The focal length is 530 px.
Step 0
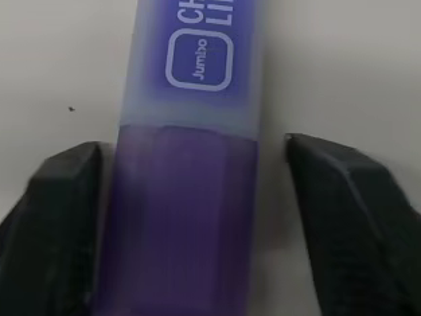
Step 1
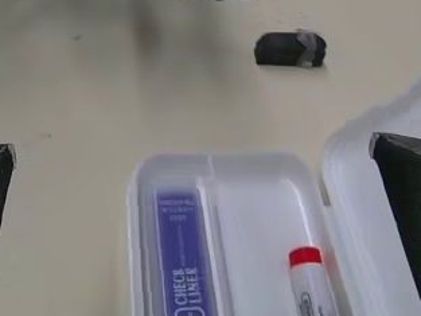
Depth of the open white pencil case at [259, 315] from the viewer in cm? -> 23.8 centimetres.
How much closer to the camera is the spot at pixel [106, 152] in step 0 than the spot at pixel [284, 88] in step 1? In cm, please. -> 20.3 centimetres.
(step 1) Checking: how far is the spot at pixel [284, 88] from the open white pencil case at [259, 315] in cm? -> 13.1 centimetres.
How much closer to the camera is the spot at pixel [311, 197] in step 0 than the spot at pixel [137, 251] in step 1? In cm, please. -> 14.8 centimetres.
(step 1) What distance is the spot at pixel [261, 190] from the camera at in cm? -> 26.8 centimetres.
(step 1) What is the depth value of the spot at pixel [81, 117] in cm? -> 27.2 centimetres.
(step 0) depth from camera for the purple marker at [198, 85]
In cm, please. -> 9.4 centimetres.
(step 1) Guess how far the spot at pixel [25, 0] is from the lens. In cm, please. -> 30.8 centimetres.
